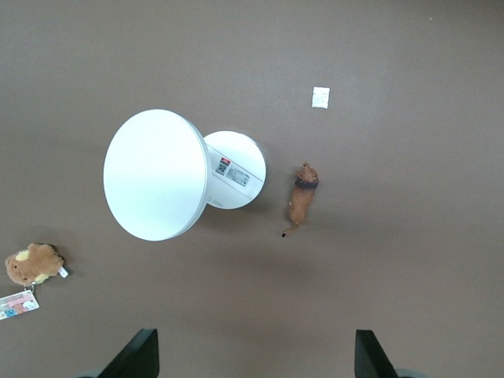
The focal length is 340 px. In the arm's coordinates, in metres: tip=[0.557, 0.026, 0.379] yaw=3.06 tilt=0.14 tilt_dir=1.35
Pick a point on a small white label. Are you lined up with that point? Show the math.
Small white label: at (321, 94)
Going straight down, the gripper lands at: (277, 193)
Error right in the image ≈ 0.071 m
Error up in the image ≈ 0.153 m
Image right, in the arm's axes = (cos(yaw), sin(yaw)) = (cos(3.06), sin(3.06)) = (-0.997, 0.082)
Image up, in the arm's axes = (-sin(yaw), cos(yaw)) = (-0.082, -0.997)
Move = error right × image right + error up × image up = 0.071 × (-0.997, 0.082) + 0.153 × (-0.082, -0.997) = (-0.083, -0.147) m
Goal = tip + move = (0.557, 0.026) + (-0.083, -0.147) = (0.474, -0.121) m
Length of the move = √((-0.083)² + (-0.147)²) = 0.169 m
Lined up (within 0.02 m)? 0.169 ≥ 0.02, so no
